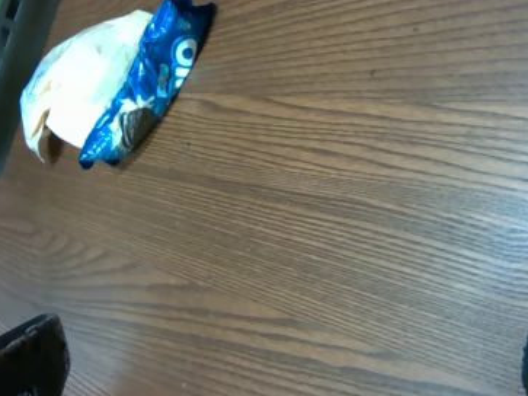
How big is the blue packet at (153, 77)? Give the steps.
True size ≈ 16.9 cm
Edges: (108, 162), (193, 2)
Size in the image = √((193 − 108)² + (162 − 2)²) = 181 px
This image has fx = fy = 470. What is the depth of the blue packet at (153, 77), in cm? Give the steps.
Depth = focal length × true size ÷ size in the image = 470 × 16.9 ÷ 181 = 43.9 cm
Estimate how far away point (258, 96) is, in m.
0.398
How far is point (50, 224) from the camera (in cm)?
53.6
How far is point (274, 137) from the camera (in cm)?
38.1
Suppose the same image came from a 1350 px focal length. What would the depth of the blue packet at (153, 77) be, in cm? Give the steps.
Depth = focal length × true size ÷ size in the image = 1350 × 16.9 ÷ 181 = 126.0 cm
